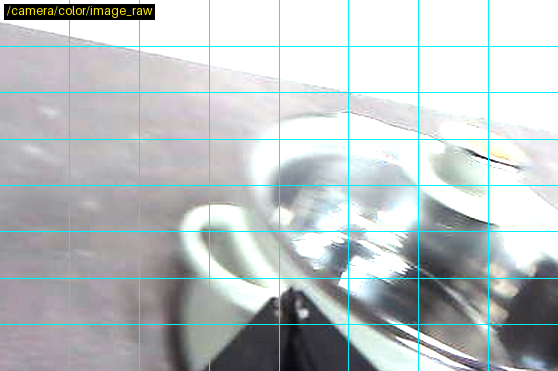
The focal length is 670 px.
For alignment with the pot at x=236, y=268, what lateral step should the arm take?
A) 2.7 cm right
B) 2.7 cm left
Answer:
B
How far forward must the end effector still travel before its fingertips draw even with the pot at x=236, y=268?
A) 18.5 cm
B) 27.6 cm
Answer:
A
